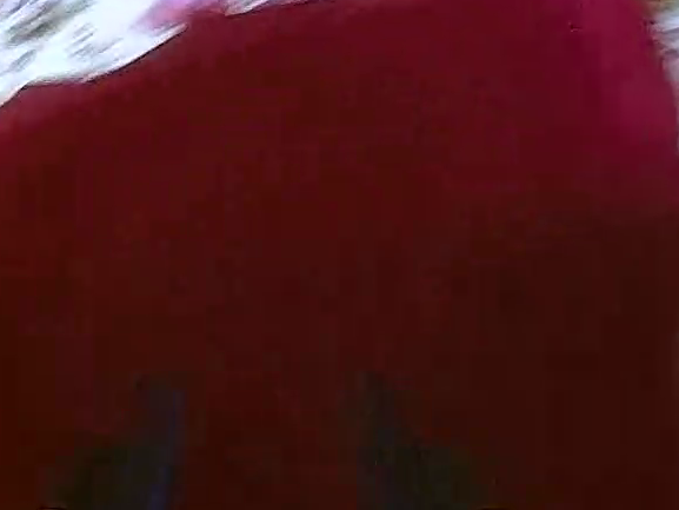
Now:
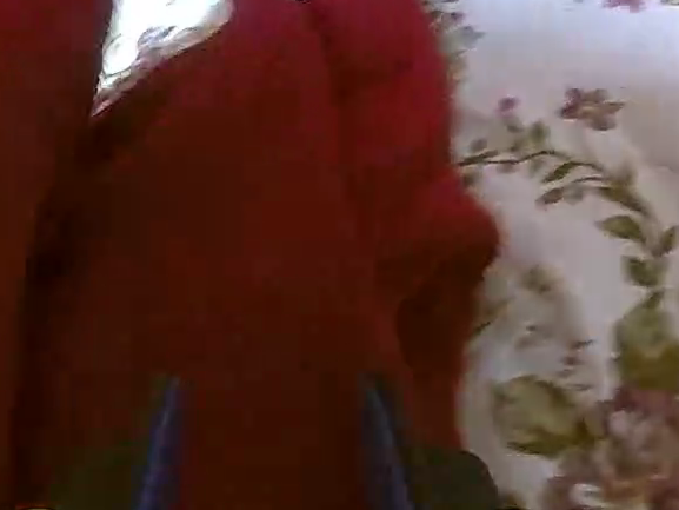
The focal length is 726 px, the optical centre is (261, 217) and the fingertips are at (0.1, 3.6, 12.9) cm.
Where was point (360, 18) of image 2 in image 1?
[594, 20]
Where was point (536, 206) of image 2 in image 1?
out of view
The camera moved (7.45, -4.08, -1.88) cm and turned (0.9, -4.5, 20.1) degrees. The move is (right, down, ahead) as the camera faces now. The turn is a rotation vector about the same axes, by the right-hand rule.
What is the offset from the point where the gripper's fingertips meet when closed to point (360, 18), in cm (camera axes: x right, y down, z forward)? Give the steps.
Same point in image 1: (594, 20)
Lens distortion: too large to triangulate
Depth by eye: about 23.2 cm
Right of the camera: about 3.3 cm
Down from the camera: about -6.6 cm
Offset = (right, down, depth) - fingertips = (3.3, -6.6, 23.2) - (0.1, 3.6, 12.9) = (3.2, -10.2, 10.3) cm
Would the fingertips close on that exact spot? no
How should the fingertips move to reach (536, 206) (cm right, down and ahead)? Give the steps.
Same point in image 1: out of view, so can't triangulate
Depth by eye: about 17.3 cm
Right of the camera: about 6.9 cm
Down from the camera: about -0.3 cm
Offset = (right, down, depth) - fingertips = (6.9, -0.3, 17.3) - (0.1, 3.6, 12.9) = (6.8, -3.9, 4.4) cm
Would the fingertips close on that exact spot? no
